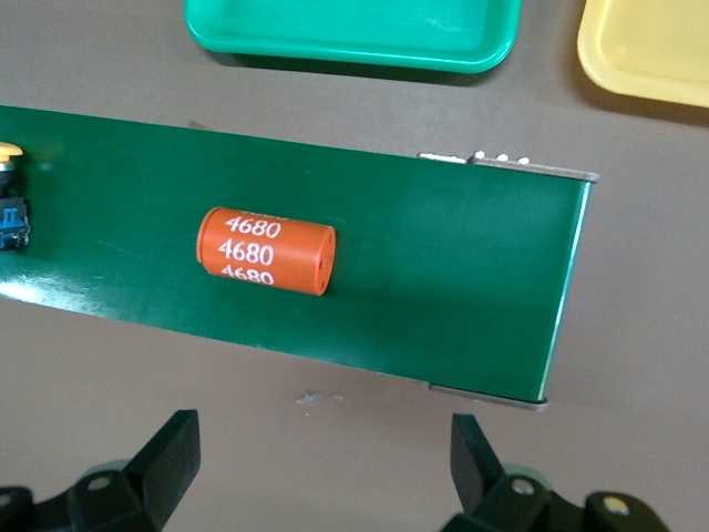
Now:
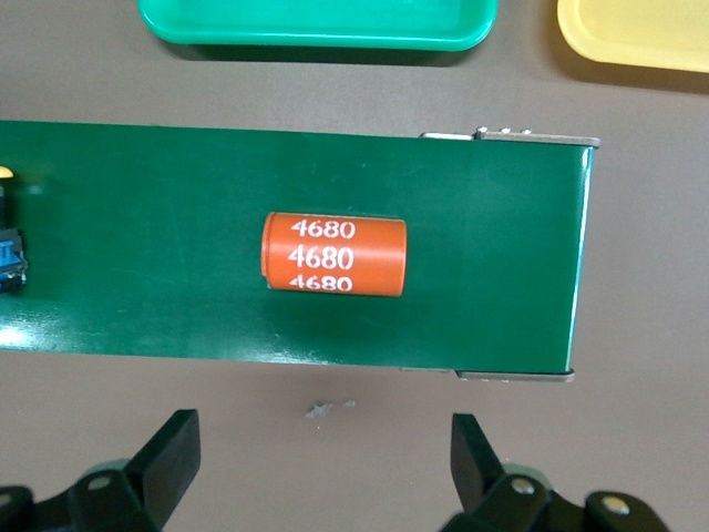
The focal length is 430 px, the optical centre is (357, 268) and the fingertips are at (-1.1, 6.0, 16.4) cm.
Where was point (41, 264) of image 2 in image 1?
[41, 230]
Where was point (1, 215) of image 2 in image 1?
[11, 186]
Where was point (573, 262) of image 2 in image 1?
[556, 292]
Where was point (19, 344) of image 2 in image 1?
[16, 294]
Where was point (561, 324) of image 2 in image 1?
[536, 352]
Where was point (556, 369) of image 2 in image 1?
[528, 397]
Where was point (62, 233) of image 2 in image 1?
[59, 205]
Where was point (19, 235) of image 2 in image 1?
[24, 204]
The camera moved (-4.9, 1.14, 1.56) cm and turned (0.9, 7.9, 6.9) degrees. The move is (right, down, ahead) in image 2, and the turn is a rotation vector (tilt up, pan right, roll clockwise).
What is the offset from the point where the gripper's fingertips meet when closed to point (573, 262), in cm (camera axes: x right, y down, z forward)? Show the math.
In image 1: (556, 292)
Lens distortion: small
Without the rotation = (556, 292) rotated by (-0.9, -7.9, -6.9) degrees = (490, 278)
Parallax in x = 490 − 573 = -83 px
Pixels from centre = 490 − 357 = 133 px
Depth = (focal length × move right − pixels from centre × move ahead) / parallax = (430 × (-4.9) − 133 × 1.56) / (-83) = (-2107 − 207.48) / (-83) = -2314.48 / (-83) = 27.9 cm
Right of the camera = (x − centre x) × depth / focal length = (573 − 357) × 27.9 / 430 = 14.0 cm
Down from the camera = (y − centre y) × depth / focal length = (262 − 268) × 27.9 / 430 = -0.4 cm
From the fingertips = (right, down, depth) − fingertips = (14.0, -0.4, 27.9) − (-1.1, 6.0, 16.4) = (15.1, -6.4, 11.5) cm
Between the fingers? no
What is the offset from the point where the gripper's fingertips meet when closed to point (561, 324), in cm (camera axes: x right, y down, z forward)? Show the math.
In image 1: (536, 352)
Lens distortion: small
Without the rotation = (536, 352) rotated by (-0.9, -7.9, -6.9) degrees = (479, 337)
Parallax in x = 479 − 561 = -82 px
Pixels from centre = 479 − 357 = 122 px
Depth = (focal length × move right − pixels from centre × move ahead) / parallax = (430 × (-4.9) − 122 × 1.56) / (-82) = (-2107 − 190.32) / (-82) = -2297.32 / (-82) = 28.0 cm
Right of the camera = (x − centre x) × depth / focal length = (561 − 357) × 28.0 / 430 = 13.3 cm
Down from the camera = (y − centre y) × depth / focal length = (324 − 268) × 28.0 / 430 = 3.6 cm
From the fingertips = (right, down, depth) − fingertips = (13.3, 3.6, 28.0) − (-1.1, 6.0, 16.4) = (14.4, -2.4, 11.6) cm
Between the fingers? no
